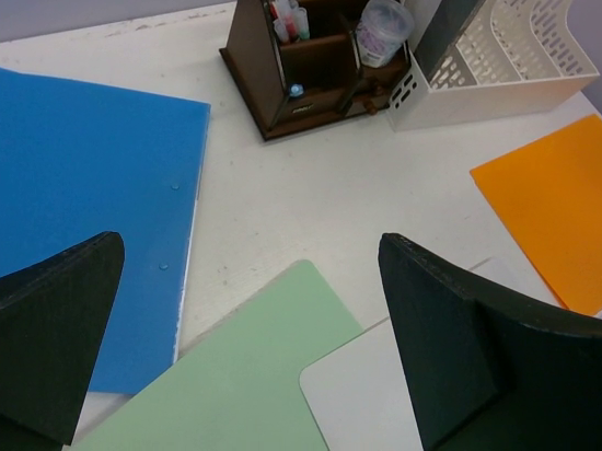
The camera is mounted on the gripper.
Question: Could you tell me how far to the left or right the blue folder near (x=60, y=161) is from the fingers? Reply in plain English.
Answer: My estimate is 0.207m left.

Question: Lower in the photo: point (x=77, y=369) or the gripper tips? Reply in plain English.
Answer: In the photo, point (x=77, y=369) appears lower than the gripper tips.

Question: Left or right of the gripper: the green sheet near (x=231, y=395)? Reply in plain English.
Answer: Left!

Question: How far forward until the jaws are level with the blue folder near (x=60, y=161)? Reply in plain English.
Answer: Around 0.223m forward.

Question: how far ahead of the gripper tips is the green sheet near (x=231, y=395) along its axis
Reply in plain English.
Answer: Approx. 0.021m.

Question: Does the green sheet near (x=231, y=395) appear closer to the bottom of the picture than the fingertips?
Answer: Yes.

